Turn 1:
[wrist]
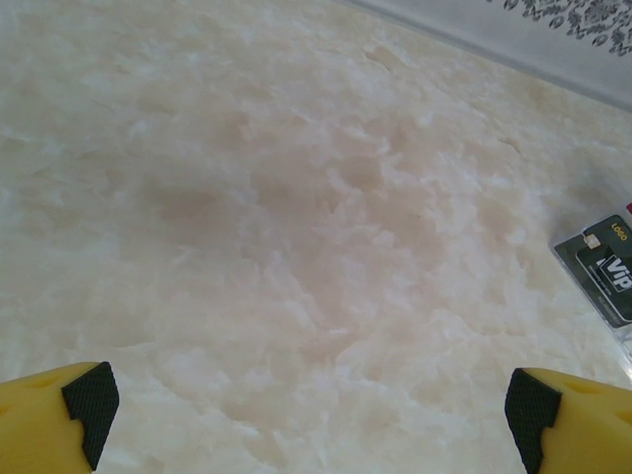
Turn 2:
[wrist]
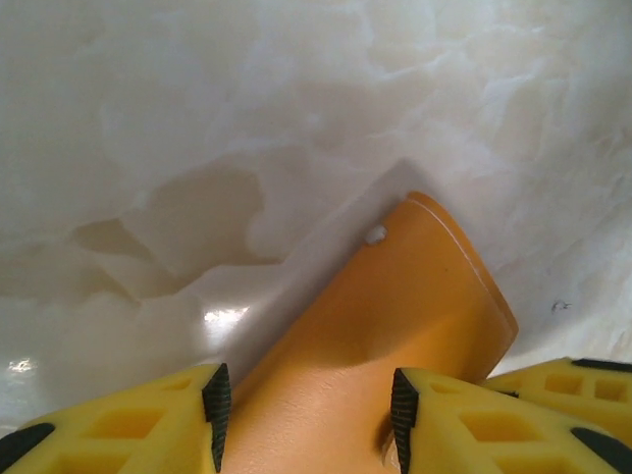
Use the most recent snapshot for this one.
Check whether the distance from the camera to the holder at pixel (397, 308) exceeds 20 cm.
No
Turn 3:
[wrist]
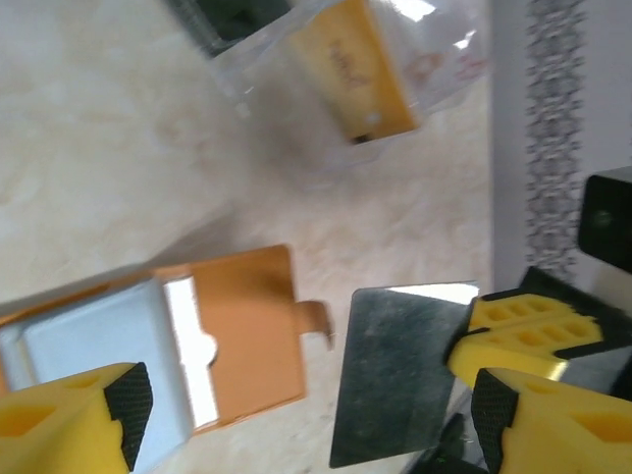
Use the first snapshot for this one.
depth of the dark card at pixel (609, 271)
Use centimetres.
34.6 cm
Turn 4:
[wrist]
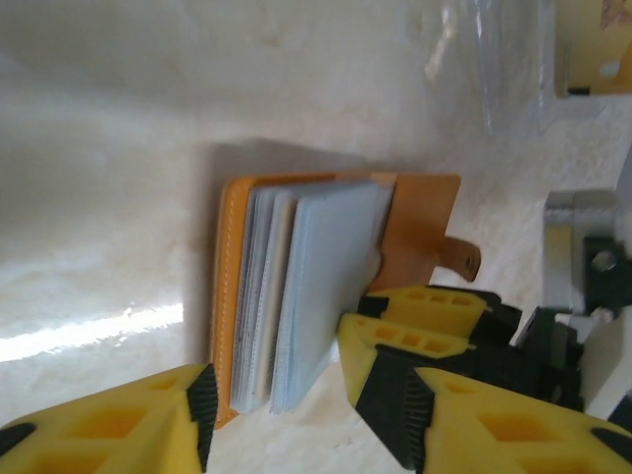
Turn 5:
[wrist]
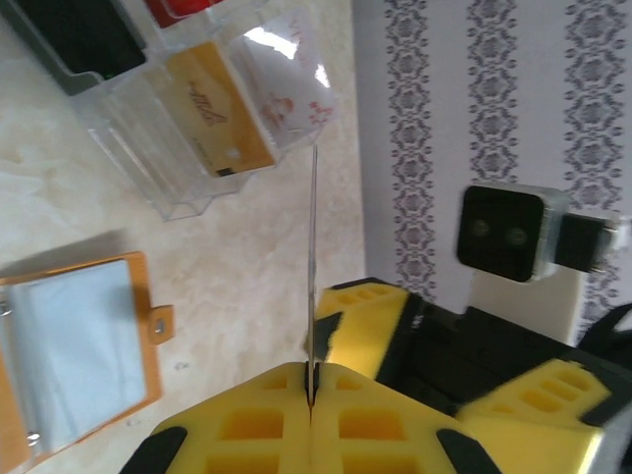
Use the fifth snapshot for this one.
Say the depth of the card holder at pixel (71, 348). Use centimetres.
21.7 cm
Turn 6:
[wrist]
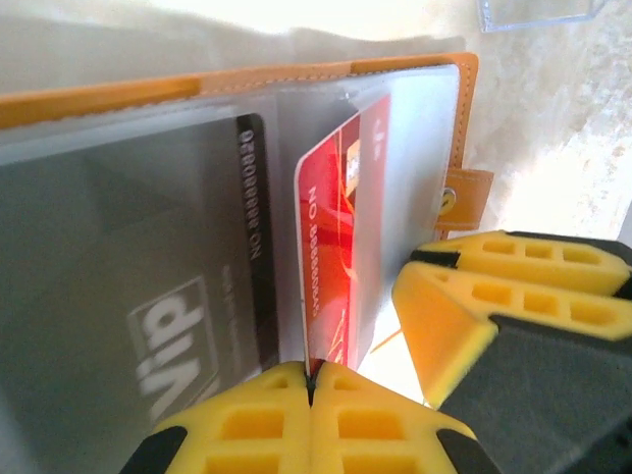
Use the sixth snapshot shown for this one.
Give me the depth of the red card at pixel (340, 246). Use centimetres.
9.4 cm
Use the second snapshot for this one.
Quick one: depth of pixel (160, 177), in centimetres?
8.2 cm
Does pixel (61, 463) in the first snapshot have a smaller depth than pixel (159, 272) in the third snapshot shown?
Yes
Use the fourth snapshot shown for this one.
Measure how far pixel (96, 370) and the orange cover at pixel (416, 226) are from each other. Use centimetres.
16.4 cm
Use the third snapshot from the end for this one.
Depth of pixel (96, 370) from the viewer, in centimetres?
13.3 cm
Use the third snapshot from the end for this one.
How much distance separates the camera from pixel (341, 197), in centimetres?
15.9 cm
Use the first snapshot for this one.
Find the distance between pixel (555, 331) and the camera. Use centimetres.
33.6 cm
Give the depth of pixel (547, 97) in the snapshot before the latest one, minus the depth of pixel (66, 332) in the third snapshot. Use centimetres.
43.8 cm
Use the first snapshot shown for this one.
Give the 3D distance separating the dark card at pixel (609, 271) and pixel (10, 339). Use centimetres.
44.4 cm
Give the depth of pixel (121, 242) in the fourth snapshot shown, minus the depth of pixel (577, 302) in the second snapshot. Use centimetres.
-5.4 cm
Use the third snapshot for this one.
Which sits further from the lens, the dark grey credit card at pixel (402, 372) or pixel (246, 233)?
Pixel (246, 233)
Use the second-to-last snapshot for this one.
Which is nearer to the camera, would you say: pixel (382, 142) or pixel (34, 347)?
Pixel (34, 347)
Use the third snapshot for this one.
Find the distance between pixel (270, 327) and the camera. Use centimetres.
24.3 cm
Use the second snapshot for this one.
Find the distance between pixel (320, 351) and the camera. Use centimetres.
10.1 cm
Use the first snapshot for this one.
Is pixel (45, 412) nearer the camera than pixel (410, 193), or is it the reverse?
Pixel (45, 412)
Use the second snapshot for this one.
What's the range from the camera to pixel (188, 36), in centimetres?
7.6 cm
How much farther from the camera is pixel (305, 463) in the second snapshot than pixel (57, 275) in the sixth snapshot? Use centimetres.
4.2 cm
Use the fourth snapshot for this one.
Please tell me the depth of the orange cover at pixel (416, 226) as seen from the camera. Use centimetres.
22.0 cm
